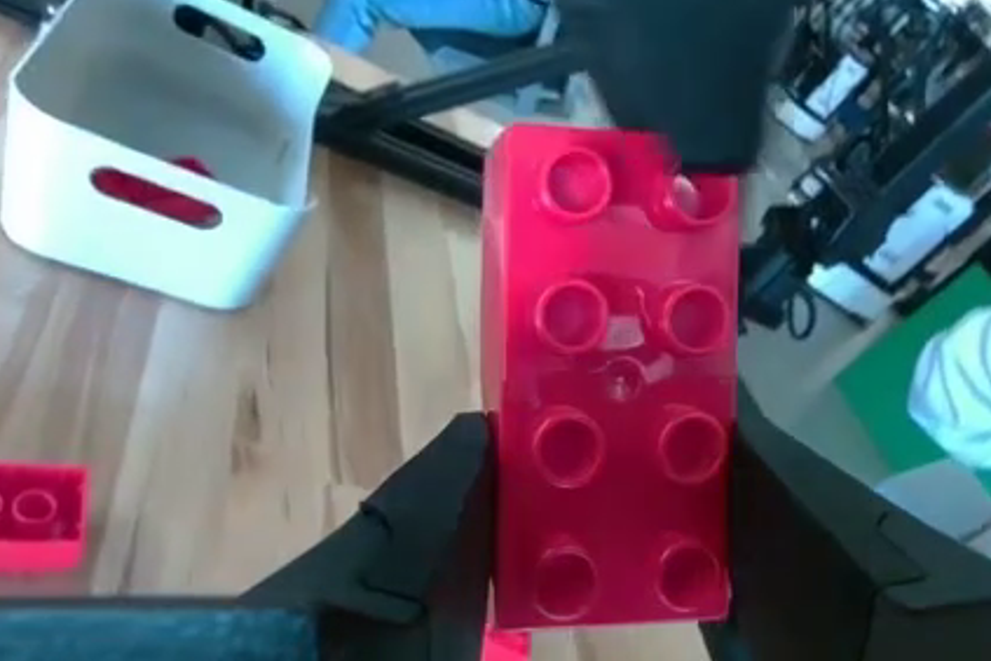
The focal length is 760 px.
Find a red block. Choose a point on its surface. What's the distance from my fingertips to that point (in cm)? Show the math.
Where the fingertips would meet: at (607, 454), depth ≈ 11.0 cm
Red block: at (612, 233), depth ≈ 9.9 cm
Ahead = object depth - fingertip depth = 9.9 - 11.0 = -1.1 cm
Right of the fingertips ≈ 0.0 cm
Down from the fingertips ≈ -3.1 cm
Straight-line distance = √(ahead² + right² + down²) = √((-1.1)² + 0.0² + (-3.1)²) = 3.3 cm
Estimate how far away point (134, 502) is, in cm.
30.6
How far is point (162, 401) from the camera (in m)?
0.345
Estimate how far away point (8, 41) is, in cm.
46.0
